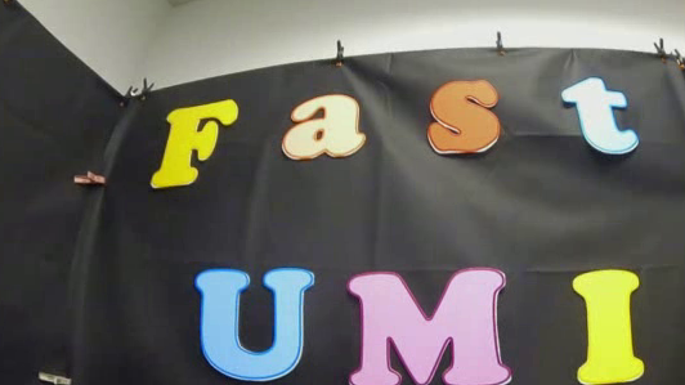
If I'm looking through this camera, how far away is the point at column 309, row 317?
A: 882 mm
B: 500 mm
A
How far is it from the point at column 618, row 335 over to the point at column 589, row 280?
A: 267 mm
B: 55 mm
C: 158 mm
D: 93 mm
C
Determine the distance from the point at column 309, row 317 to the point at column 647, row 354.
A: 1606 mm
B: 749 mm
B
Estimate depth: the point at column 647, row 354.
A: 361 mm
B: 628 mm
B
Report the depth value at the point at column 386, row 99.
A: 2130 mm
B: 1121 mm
B
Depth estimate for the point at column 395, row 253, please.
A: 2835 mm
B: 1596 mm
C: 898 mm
C
